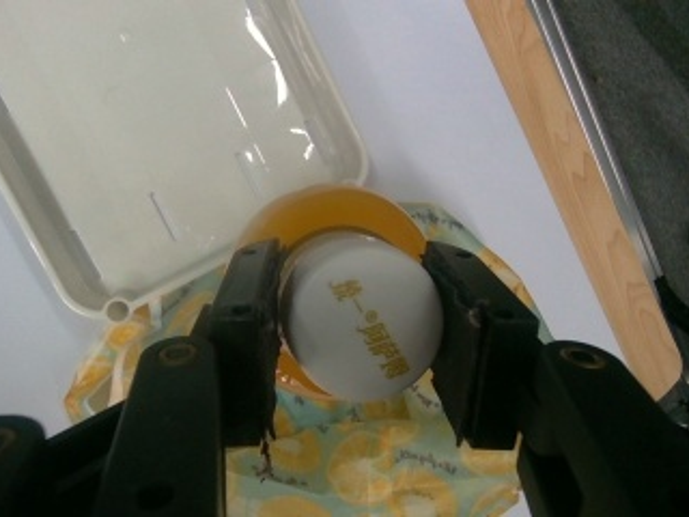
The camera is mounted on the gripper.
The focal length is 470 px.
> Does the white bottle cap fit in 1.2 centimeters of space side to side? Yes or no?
no
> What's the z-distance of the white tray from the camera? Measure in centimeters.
about 30.8 centimeters
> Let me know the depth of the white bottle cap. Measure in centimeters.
about 8.6 centimeters
